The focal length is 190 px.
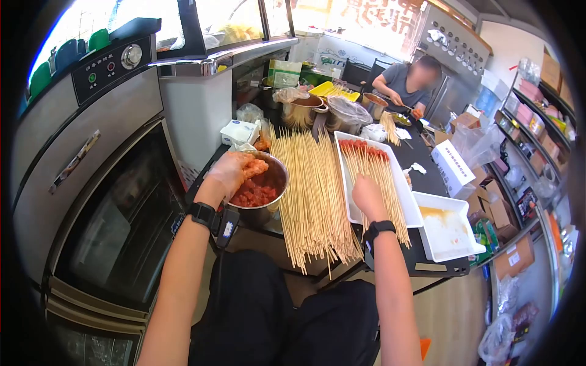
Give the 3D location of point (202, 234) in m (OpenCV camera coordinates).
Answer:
(-0.156, 0.084, 0.272)

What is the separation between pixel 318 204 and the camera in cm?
47.3

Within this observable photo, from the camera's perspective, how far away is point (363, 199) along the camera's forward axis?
396 millimetres

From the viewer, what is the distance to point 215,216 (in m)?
0.306

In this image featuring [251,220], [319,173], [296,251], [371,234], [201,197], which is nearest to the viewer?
[201,197]

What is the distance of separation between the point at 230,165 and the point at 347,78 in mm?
2272

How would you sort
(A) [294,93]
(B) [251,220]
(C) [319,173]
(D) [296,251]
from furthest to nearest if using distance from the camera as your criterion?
(A) [294,93] > (C) [319,173] > (B) [251,220] > (D) [296,251]

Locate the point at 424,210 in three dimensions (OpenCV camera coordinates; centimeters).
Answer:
(45.4, 9.8, 55.2)

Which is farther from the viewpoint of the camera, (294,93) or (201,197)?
(294,93)

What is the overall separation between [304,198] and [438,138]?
1.128m

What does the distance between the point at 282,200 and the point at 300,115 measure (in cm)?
37.0

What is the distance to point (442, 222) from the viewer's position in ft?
1.718

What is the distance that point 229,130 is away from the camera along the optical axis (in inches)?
22.31

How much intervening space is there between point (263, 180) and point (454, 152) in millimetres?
1173

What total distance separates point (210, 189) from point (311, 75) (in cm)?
110.7

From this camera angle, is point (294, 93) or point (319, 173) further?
point (294, 93)

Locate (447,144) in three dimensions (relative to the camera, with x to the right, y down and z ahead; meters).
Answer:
(0.995, -0.262, 0.928)

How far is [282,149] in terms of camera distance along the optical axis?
60.1 cm

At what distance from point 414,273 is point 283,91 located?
76.4 centimetres

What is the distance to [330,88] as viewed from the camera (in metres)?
1.066

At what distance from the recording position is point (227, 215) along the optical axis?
0.313 m

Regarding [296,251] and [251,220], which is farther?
[251,220]

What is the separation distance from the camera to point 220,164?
314 mm
